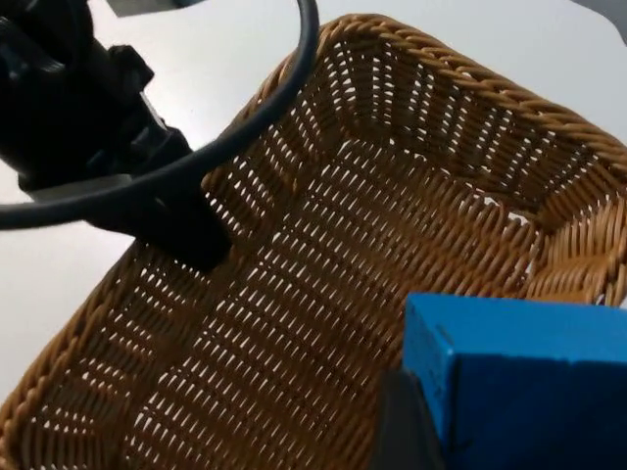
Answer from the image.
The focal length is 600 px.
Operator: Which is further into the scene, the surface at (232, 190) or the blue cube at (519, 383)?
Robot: The surface at (232, 190)
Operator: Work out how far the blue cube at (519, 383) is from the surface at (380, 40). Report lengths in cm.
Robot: 29.2 cm
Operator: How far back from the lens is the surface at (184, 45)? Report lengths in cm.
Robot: 56.6 cm
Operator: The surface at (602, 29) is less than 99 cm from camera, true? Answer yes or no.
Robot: Yes
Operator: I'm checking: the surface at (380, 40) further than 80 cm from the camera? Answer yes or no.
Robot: No
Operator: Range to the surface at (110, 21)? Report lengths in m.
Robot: 0.593 m
